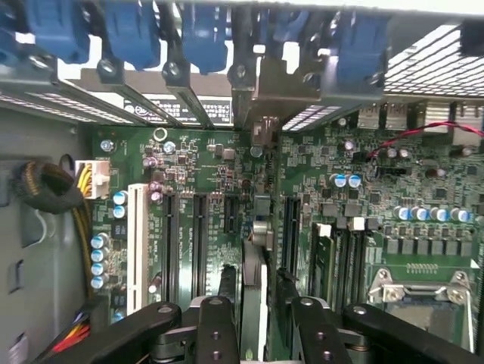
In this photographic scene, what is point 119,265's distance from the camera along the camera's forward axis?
203 millimetres

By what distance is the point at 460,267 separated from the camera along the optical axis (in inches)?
8.20

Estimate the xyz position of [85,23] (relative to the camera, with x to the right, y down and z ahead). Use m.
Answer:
(-0.043, -0.045, 0.082)

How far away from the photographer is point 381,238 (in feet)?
0.676

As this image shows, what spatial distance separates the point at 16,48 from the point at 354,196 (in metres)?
0.190

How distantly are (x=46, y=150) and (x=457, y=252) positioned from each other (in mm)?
269

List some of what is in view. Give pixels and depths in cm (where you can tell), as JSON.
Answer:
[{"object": "gpu", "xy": [253, 266]}, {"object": "motherboard", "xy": [363, 213], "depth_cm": 20.5}]

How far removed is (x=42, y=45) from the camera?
80mm

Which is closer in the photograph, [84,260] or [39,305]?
[39,305]

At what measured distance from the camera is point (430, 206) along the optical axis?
0.205 metres

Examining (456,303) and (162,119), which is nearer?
(162,119)

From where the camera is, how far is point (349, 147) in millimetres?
191

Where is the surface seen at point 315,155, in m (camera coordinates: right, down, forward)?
(0.050, -0.020, 0.201)

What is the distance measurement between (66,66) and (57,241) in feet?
0.407

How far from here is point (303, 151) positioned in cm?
20.0

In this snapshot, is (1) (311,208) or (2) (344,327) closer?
(2) (344,327)

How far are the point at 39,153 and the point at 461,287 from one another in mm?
282

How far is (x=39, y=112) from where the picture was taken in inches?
5.74
